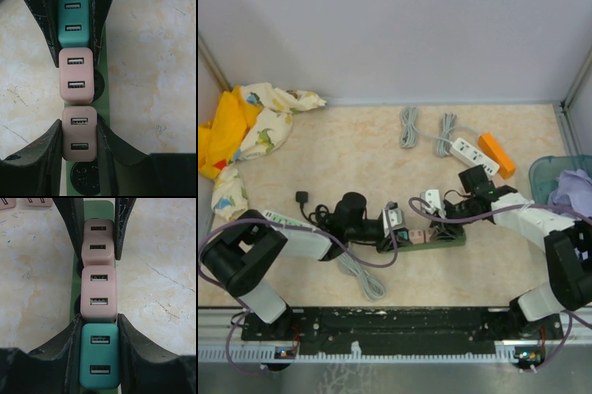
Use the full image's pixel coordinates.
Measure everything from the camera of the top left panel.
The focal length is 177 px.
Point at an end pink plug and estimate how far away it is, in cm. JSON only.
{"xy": [79, 134], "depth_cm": 12.6}
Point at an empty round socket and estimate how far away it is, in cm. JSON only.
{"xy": [83, 177], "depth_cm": 15.7}
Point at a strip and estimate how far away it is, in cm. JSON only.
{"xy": [102, 100], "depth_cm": 17.2}
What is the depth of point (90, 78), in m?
0.129
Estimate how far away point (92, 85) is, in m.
0.129
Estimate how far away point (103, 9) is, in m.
0.114
